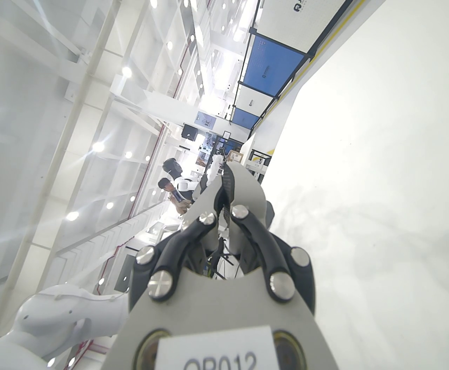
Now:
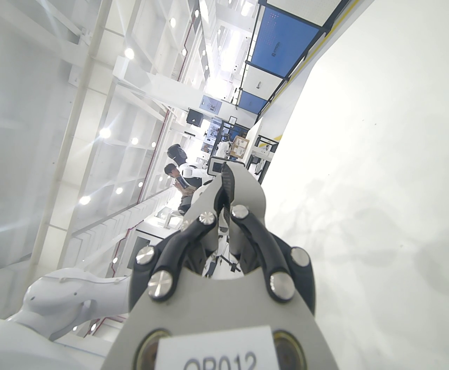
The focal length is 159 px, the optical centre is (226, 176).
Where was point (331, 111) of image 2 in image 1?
[318, 129]
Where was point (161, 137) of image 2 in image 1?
[155, 151]
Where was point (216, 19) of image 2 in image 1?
[210, 43]
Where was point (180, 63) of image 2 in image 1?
[176, 82]
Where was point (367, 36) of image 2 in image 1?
[345, 67]
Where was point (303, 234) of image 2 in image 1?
[298, 241]
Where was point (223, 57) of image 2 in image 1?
[217, 77]
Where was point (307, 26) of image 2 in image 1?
[293, 52]
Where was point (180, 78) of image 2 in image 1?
[175, 95]
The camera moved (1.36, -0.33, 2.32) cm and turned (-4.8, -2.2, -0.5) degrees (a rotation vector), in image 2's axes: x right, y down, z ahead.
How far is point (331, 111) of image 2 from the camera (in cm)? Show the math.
In image 1: (318, 129)
Lens distortion: small
Without the rotation = (318, 129) rotated by (4.8, 2.2, 0.5) degrees = (330, 114)
Parallax in y = 114 - 111 = 3 px, too small to triangulate
Depth by eye ≈ 33.5 cm
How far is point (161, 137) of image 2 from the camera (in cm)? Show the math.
In image 1: (155, 151)
Lens distortion: small
Without the rotation = (155, 151) rotated by (4.8, 2.2, 0.5) degrees = (161, 137)
Parallax in x = 161 - 161 = 0 px, too small to triangulate
Depth by eye ≈ 587.7 cm
